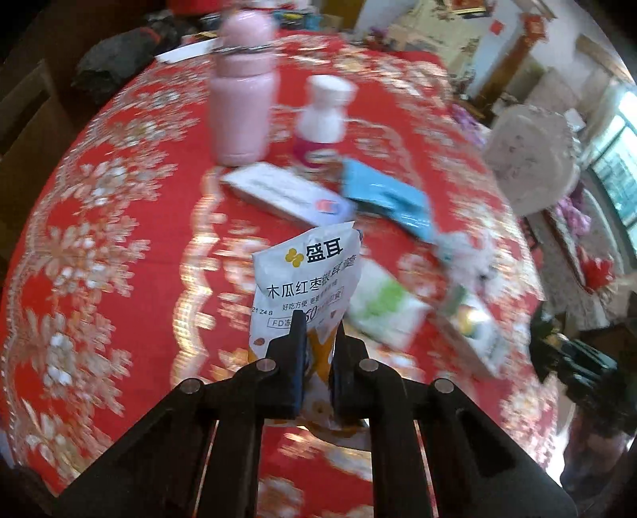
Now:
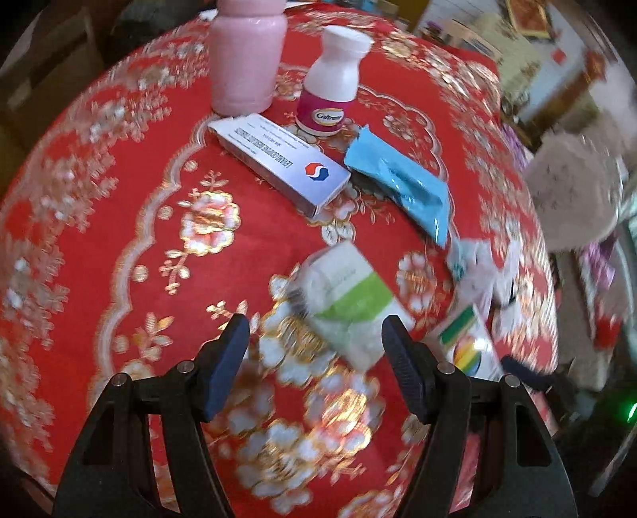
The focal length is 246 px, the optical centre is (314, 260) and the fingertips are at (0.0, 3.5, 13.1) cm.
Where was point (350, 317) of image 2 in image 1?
[383, 313]
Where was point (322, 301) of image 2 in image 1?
[362, 306]
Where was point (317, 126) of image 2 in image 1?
[311, 164]
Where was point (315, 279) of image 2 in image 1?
[353, 292]
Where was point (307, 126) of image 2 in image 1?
[302, 165]
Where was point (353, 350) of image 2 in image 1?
[389, 335]
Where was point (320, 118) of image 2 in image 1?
[314, 158]
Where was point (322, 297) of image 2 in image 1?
[361, 304]
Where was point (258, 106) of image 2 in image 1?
[259, 155]
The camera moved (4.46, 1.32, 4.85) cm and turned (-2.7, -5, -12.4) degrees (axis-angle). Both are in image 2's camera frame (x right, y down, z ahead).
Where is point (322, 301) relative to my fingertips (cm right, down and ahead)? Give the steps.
Same point in image 1: (362, 306)
Lens distortion: small
With the camera's turn undone = (362, 306) rotated by (2.7, 5, 12.4) degrees = (374, 307)
Parallax in x = 374 - 322 = 52 px
Pixels from centre = 374 - 314 = 60 px
Depth = (focal length · move right - pixels from centre · move ahead) / parallax = (246 · 4.46 - 60 · 4.85) / 52 = (1097.16 - 291) / 52 = 806.16 / 52 = 15.5 cm
Right of the camera = (x - centre x) · depth / focal length = (322 - 314) · 15.5 / 246 = 0.5 cm
Down from the camera = (y - centre y) · depth / focal length = (301 - 260) · 15.5 / 246 = 2.6 cm
Offset = (right, down, depth) - fingertips = (0.5, 2.6, 15.5) - (0.0, 3.5, 13.1) = (0.5, -0.9, 2.4) cm
Between the fingers? no
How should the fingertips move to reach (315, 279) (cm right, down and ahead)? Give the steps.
Same point in image 1: (353, 292)
Lens distortion: small
With the camera's turn undone = (353, 292) rotated by (2.7, 5, 12.4) degrees = (368, 291)
Parallax in x = 368 - 315 = 53 px
Pixels from centre = 368 - 314 = 54 px
Depth = (focal length · move right - pixels from centre · move ahead) / parallax = (246 · 4.46 - 54 · 4.85) / 53 = (1097.16 - 261.9) / 53 = 835.26 / 53 = 15.8 cm
Right of the camera = (x - centre x) · depth / focal length = (315 - 314) · 15.8 / 246 = 0.1 cm
Down from the camera = (y - centre y) · depth / focal length = (279 - 260) · 15.8 / 246 = 1.2 cm
Offset = (right, down, depth) - fingertips = (0.1, 1.2, 15.8) - (0.0, 3.5, 13.1) = (0.1, -2.3, 2.7) cm
Between the fingers? no
